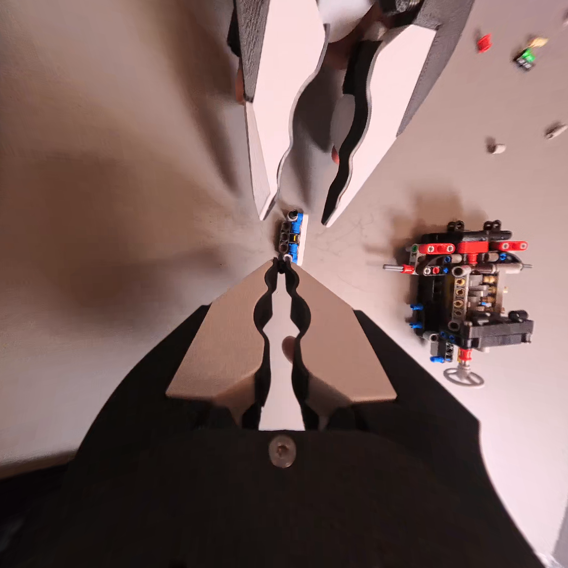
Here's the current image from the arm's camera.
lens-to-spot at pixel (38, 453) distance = 17.2 cm.
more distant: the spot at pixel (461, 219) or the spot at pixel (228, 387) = The spot at pixel (461, 219).
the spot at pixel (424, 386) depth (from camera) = 6.7 cm.
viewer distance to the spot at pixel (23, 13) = 14.4 cm.
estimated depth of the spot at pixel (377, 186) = 19.0 cm.
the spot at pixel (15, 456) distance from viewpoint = 17.0 cm.
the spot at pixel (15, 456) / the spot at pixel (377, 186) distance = 33.4 cm.
